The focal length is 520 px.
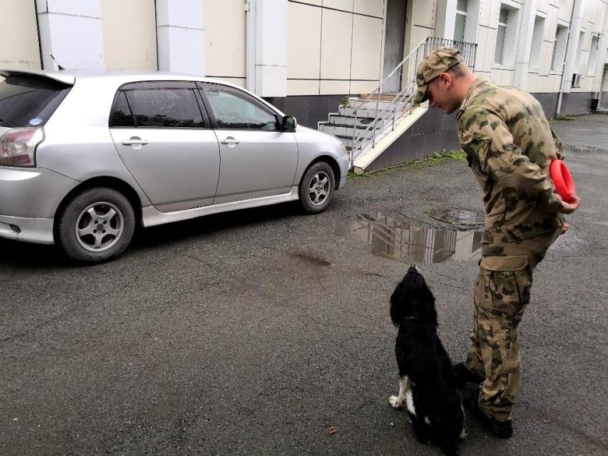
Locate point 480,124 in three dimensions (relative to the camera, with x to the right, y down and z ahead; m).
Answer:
(0.81, -0.48, 2.42)

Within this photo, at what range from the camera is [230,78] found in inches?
382

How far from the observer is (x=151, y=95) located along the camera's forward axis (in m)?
5.36

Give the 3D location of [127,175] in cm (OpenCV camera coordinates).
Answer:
(-169, -50, 503)

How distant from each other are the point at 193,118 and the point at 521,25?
696 inches

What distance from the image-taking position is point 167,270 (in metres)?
4.98

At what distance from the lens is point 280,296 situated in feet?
14.7

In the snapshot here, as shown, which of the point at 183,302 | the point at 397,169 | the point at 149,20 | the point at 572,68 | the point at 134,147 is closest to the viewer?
the point at 183,302

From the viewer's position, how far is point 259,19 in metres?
9.67

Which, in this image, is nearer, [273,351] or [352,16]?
[273,351]

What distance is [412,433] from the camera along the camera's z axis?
2798mm

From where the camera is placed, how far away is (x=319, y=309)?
14.0 ft

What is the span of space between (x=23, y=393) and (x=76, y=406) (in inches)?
14.2

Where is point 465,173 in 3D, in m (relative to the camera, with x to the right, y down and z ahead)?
(3.33, -1.12, 10.83)

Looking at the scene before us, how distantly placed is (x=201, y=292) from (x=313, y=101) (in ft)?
25.2

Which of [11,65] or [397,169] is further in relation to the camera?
[397,169]

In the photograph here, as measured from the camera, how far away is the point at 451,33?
1460cm

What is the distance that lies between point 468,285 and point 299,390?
240 cm

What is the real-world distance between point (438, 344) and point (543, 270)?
10.5ft

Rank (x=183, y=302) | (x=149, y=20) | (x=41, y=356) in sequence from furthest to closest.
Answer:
(x=149, y=20) > (x=183, y=302) > (x=41, y=356)

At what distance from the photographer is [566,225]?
2.79 metres

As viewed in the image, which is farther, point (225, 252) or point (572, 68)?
point (572, 68)

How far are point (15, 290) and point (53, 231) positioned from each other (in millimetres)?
606
